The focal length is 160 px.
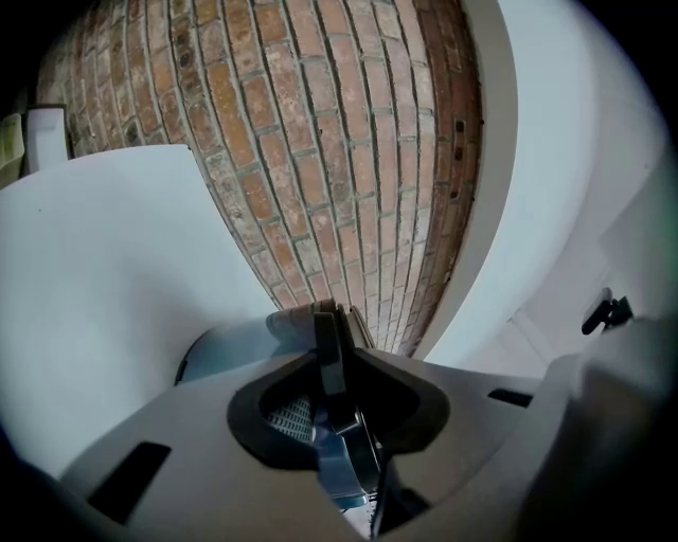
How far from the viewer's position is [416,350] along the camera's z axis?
3.405 ft

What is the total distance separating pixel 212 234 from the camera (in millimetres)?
268

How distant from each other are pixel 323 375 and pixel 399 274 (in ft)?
1.703

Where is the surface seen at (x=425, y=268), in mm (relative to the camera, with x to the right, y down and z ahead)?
(341, -7, 555)

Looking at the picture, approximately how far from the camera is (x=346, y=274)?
490 millimetres

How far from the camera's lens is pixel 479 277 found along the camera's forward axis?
0.437 metres

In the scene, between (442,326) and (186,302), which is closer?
(186,302)

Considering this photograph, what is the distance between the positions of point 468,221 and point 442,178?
0.197 m

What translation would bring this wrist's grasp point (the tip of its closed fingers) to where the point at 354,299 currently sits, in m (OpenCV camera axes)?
(0.065, 0.051, 0.462)

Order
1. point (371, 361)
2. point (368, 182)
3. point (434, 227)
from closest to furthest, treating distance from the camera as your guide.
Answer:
1. point (371, 361)
2. point (368, 182)
3. point (434, 227)

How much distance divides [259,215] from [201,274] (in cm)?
17.6

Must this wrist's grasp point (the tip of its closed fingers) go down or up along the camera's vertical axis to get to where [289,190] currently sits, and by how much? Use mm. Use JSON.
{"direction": "up", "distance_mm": 222}

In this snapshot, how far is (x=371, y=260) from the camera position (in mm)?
478

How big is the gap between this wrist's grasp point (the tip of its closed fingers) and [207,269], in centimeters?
26.5

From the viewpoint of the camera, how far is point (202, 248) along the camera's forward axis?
23.5 centimetres

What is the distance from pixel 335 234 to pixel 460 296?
546mm

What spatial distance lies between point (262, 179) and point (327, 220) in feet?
0.559

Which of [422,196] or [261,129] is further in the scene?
[422,196]

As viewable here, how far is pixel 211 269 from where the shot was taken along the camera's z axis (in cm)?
24.6

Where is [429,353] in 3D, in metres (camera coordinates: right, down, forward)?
(0.590, 0.514, 0.845)

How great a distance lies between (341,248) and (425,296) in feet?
1.649

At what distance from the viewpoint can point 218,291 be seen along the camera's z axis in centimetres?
25.2

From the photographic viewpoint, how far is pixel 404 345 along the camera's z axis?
3.298ft

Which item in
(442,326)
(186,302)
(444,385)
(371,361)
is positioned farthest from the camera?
(442,326)

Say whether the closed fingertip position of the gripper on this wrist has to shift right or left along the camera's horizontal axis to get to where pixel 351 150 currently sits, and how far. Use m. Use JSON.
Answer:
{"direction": "right", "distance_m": 0.027}

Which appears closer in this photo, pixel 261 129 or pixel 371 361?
pixel 371 361

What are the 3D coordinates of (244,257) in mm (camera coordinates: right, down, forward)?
(-229, -32, 380)
